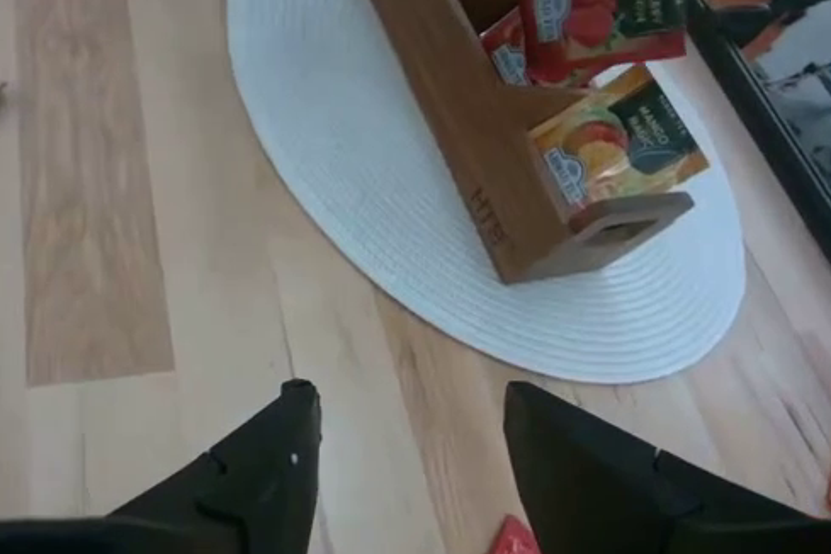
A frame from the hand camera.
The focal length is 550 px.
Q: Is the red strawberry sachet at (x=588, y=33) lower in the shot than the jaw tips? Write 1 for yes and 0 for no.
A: 0
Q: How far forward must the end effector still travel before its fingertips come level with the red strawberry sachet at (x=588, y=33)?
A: 20.4 centimetres
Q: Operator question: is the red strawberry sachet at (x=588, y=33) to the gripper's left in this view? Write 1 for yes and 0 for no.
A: 0
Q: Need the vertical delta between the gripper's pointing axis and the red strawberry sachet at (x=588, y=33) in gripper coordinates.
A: 8.7 centimetres up
